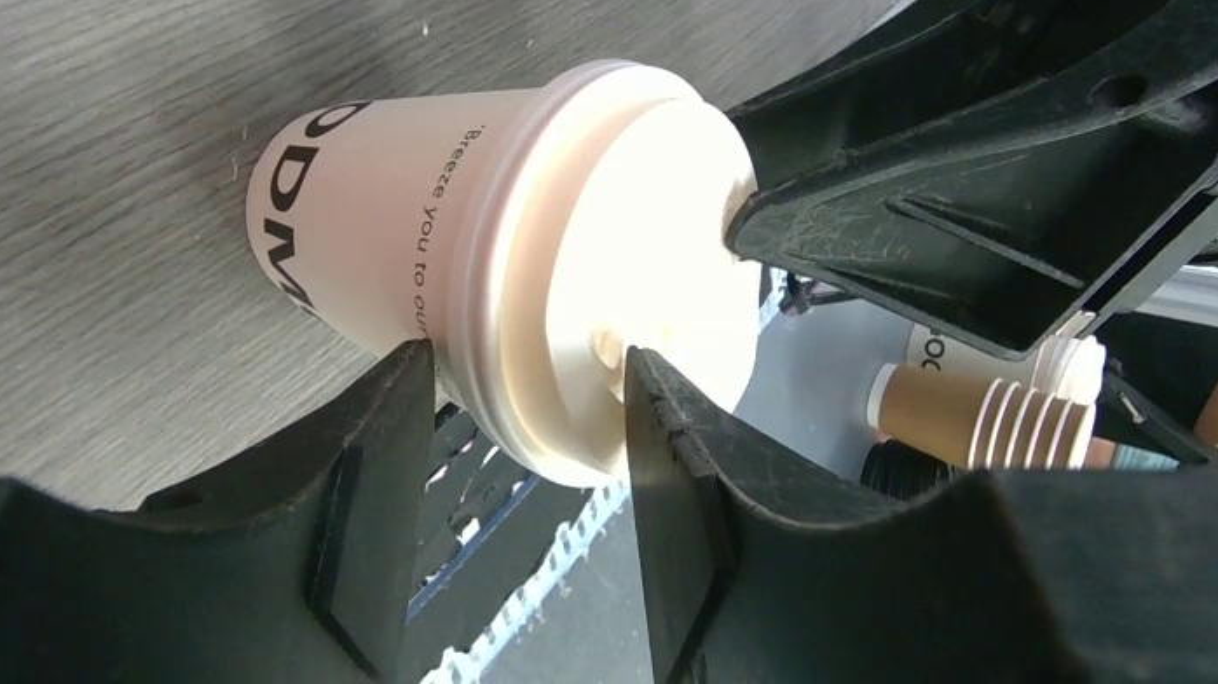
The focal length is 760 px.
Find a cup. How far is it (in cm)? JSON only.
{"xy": [492, 222], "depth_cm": 13.6}
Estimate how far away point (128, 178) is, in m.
0.185
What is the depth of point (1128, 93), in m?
0.147
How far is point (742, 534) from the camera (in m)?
0.065
